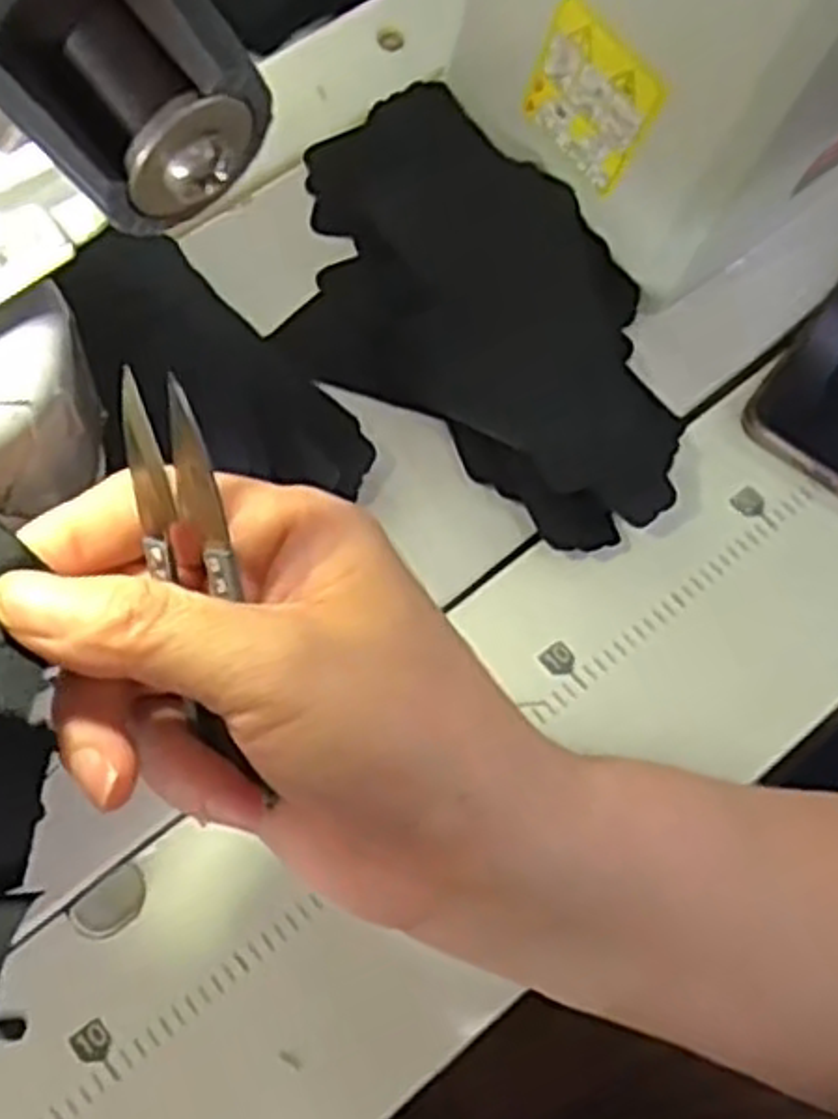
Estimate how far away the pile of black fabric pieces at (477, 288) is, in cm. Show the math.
Edges: (304, 158), (675, 456)
Real size ≈ 18.3 cm
Apparent size = √((675 - 304)² + (456 - 158)²) = 476 px
Focal length ≈ 1120 px
Depth = focal length × real size / apparent size = 1120 × 18.3 / 476 = 43.1 cm
